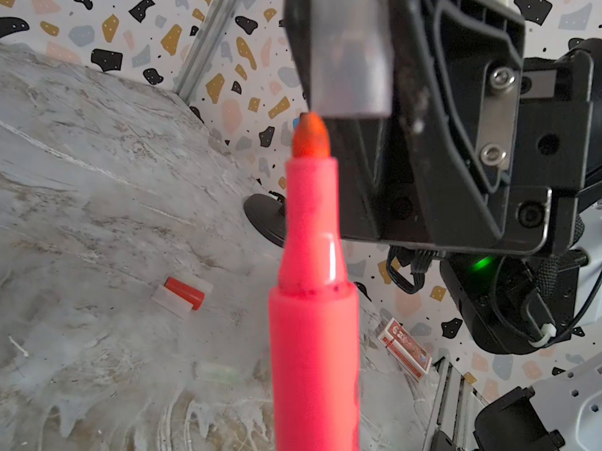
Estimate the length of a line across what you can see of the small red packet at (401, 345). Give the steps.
Actual size ≈ 9.1 cm
Edges: (383, 326), (426, 372)
Size in pixels = √((426 - 383)² + (372 - 326)²) = 63 px
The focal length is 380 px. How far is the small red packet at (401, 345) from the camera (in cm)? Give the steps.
Depth = focal length · actual size / size in pixels = 380 · 9.1 / 63 = 54.9 cm
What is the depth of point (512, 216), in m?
0.123
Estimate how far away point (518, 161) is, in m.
0.127
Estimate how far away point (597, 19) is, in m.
0.545
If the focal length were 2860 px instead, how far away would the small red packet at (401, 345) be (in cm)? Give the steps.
Depth = focal length · actual size / size in pixels = 2860 · 9.1 / 63 = 413.1 cm
